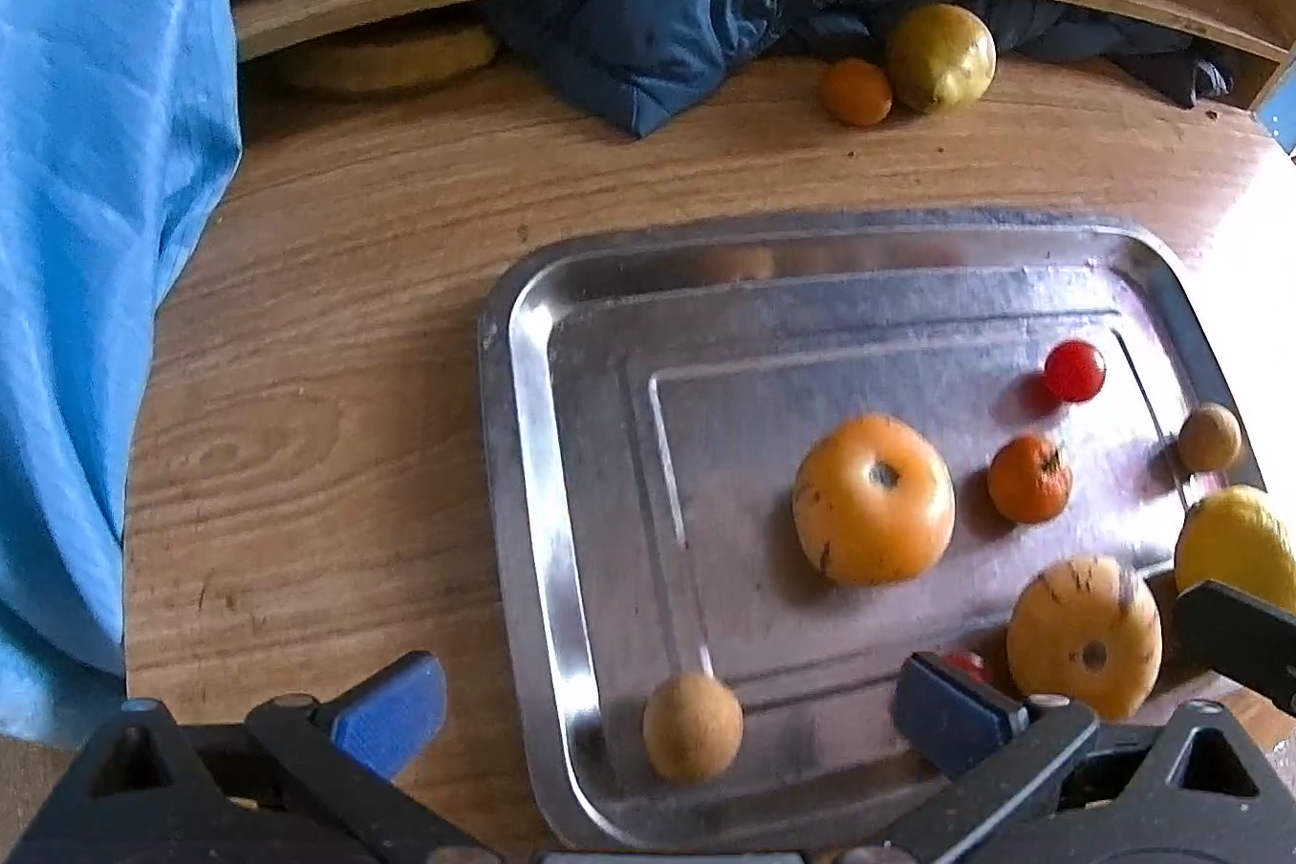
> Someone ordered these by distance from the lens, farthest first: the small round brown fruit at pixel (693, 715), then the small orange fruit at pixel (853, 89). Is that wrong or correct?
wrong
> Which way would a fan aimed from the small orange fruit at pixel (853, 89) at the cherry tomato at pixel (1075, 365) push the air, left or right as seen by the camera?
right
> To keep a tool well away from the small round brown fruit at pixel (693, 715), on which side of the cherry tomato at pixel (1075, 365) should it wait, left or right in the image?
right
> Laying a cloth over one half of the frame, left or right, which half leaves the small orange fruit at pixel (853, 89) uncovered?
left
